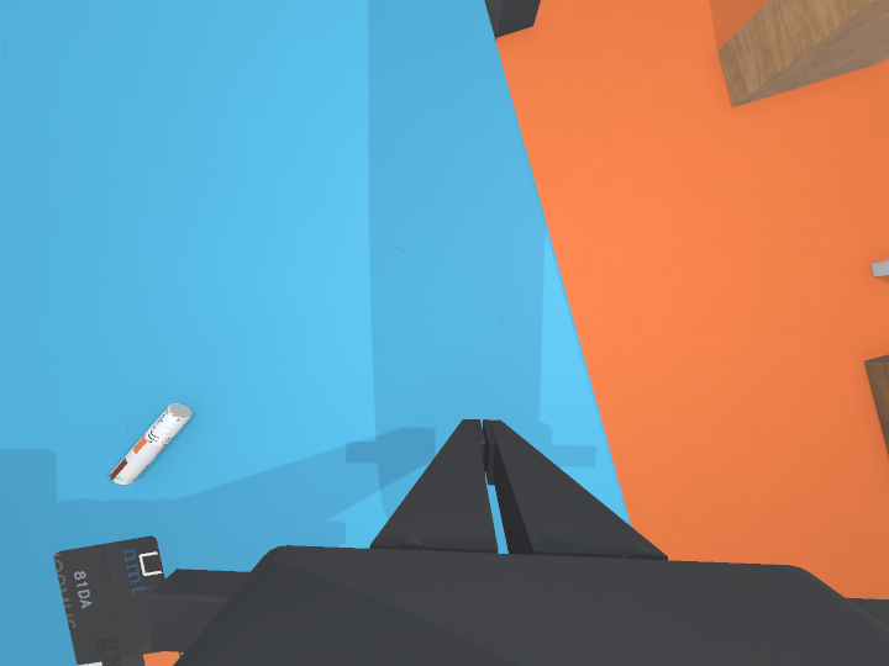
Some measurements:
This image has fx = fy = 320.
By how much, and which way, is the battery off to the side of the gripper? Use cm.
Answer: left 15.4
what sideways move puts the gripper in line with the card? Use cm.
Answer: left 18.6
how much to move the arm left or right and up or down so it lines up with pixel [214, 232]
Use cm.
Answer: left 13.0; up 9.2
